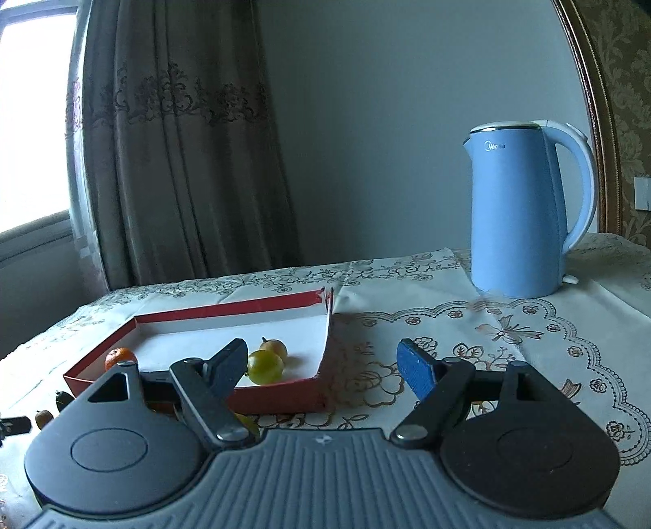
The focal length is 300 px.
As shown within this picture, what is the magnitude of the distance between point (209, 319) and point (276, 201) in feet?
3.287

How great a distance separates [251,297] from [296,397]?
308mm

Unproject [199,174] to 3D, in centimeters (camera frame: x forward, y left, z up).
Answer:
(96.5, 43.8, 34.0)

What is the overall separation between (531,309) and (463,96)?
0.812 m

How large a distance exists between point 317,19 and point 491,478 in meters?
1.428

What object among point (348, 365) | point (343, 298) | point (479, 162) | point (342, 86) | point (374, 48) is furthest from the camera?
point (342, 86)

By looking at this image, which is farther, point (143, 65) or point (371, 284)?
point (143, 65)

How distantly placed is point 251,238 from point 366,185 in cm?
52.1

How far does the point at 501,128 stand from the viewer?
30.0 centimetres

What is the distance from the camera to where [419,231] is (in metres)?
1.060

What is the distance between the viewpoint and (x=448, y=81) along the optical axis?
0.804m

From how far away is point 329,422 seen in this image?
216 mm

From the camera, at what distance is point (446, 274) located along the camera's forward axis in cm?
45.7

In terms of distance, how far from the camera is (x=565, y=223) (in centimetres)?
30.5

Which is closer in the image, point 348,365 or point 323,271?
point 348,365

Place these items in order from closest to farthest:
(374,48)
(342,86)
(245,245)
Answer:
1. (374,48)
2. (342,86)
3. (245,245)

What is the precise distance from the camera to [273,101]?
3.992 feet

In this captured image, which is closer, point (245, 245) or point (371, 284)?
point (371, 284)

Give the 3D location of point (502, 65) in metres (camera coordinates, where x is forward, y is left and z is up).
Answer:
(0.668, -0.560, 0.648)

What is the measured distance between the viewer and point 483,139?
1.083 ft

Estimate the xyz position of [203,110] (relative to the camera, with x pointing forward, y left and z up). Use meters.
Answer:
(0.959, 0.451, 0.605)

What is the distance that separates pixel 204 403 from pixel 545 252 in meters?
0.400

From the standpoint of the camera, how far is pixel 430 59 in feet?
2.630
